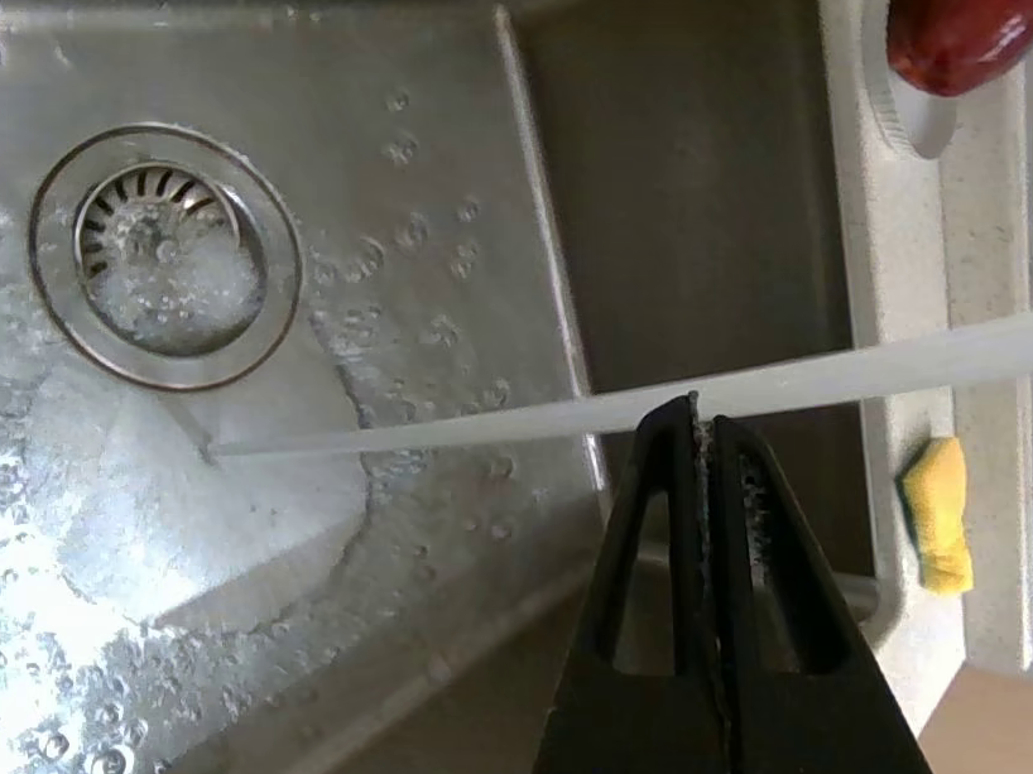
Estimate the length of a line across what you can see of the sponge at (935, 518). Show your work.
Actual span ≈ 9.7 cm
Edge pixels: (931, 440), (940, 593)
Apparent span = √((940 - 931)² + (593 - 440)²) = 153 px
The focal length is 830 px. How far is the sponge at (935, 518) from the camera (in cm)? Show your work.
Depth = focal length · actual span / apparent span = 830 · 9.7 / 153 = 52.6 cm
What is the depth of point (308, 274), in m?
0.457
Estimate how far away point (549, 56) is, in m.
0.525
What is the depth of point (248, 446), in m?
0.439
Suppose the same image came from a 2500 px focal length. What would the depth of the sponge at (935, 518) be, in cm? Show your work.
Depth = focal length · actual span / apparent span = 2500 · 9.7 / 153 = 158.5 cm
